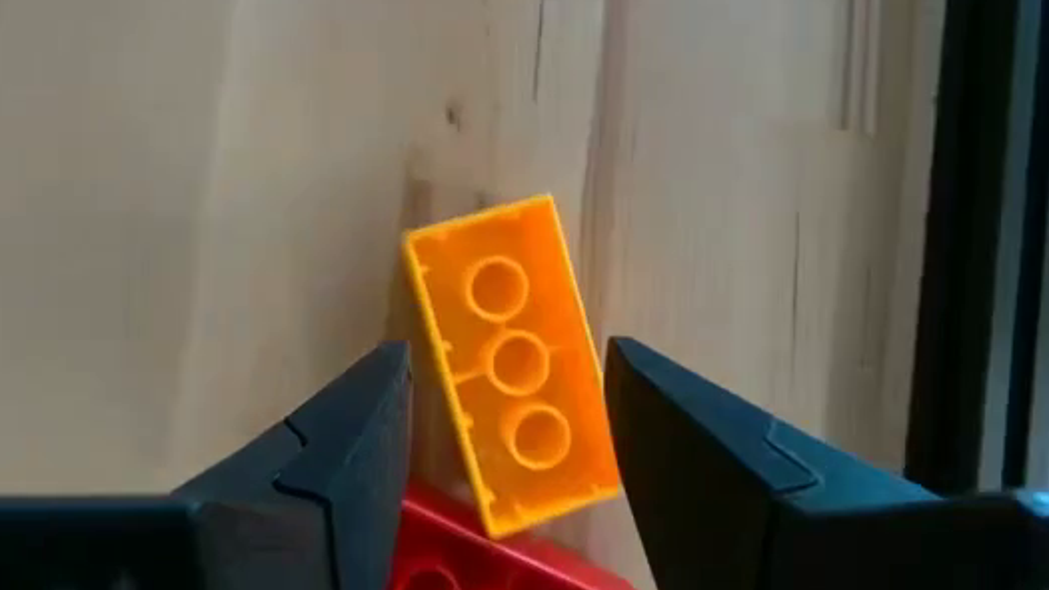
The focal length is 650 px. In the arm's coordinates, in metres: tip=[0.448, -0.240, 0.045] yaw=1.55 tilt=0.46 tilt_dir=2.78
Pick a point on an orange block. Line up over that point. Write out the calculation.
Orange block: at (510, 369)
Going straight down, the gripper lands at: (489, 354)
Gap right in the picture ≈ 0.005 m
Gap up in the picture ≈ -0.003 m
Picture right, in the arm's axes = (cos(yaw), sin(yaw)) = (cos(1.55), sin(1.55)) = (0.021, 1.000)
Picture up, in the arm's axes = (-sin(yaw), cos(yaw)) = (-1.000, 0.021)
Move = gap right × picture right + gap up × picture up = 0.005 × (0.021, 1.000) + (-0.003) × (-1.000, 0.021) = (0.003, 0.005) m
Goal = tip + move = (0.448, -0.240) + (0.003, 0.005) = (0.451, -0.235) m
Distance to move = √(0.003² + 0.005²) = 0.006 m
Lined up before the move (within 0.02 m)? 0.006 < 0.02, so yes
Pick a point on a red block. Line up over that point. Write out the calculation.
Red block: at (462, 569)
Going straight down, the gripper lands at: (489, 354)
Gap right in the picture ≈ -0.004 m
Gap up in the picture ≈ -0.043 m
Picture right, in the arm's axes = (cos(yaw), sin(yaw)) = (cos(1.55), sin(1.55)) = (0.021, 1.000)
Picture up, in the arm's axes = (-sin(yaw), cos(yaw)) = (-1.000, 0.021)
Move = gap right × picture right + gap up × picture up = -0.004 × (0.021, 1.000) + (-0.043) × (-1.000, 0.021) = (0.043, -0.005) m
Goal = tip + move = (0.448, -0.240) + (0.043, -0.005) = (0.491, -0.245) m
Distance to move = √(0.043² + (-0.005)²) = 0.043 m
Lined up before the move (within 0.02 m)? 0.043 ≥ 0.02, so no
